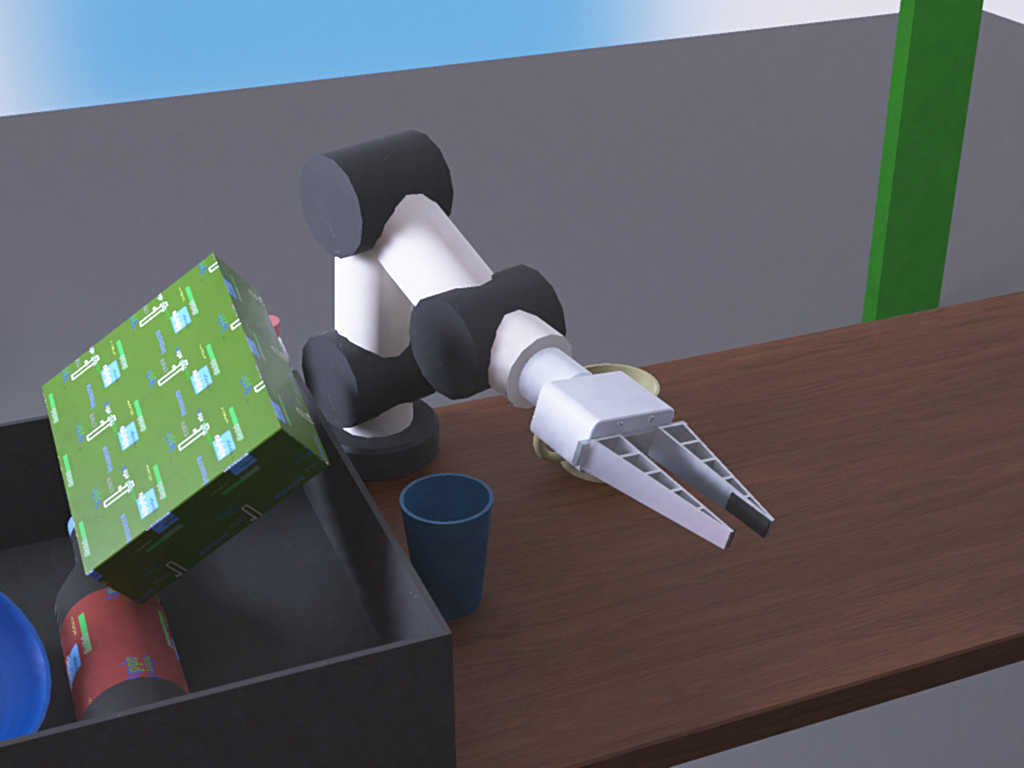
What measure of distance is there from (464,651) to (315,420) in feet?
0.771

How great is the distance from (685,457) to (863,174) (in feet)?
12.732

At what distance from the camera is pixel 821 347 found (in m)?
1.562

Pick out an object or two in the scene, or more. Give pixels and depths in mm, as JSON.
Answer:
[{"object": "cup", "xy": [449, 544], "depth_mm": 1098}]

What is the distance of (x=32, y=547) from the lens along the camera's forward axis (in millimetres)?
1229

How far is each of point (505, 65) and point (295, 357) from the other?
268.3 centimetres

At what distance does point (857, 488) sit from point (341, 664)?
1.923ft

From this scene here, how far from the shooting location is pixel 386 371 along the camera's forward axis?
1286 millimetres

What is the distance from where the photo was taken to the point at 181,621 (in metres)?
1.137

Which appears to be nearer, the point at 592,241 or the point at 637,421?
the point at 637,421

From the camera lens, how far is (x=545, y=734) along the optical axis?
1.025m

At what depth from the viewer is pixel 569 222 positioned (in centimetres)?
439.2

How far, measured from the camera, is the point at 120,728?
869 millimetres

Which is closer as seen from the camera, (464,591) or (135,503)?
(135,503)

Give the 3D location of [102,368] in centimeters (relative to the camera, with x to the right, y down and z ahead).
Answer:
(-31.3, -1.2, 110.3)

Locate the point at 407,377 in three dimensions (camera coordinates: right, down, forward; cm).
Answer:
(-9.4, -0.6, 130.2)

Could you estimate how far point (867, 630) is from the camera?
1.127 meters

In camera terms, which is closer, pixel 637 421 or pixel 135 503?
pixel 135 503
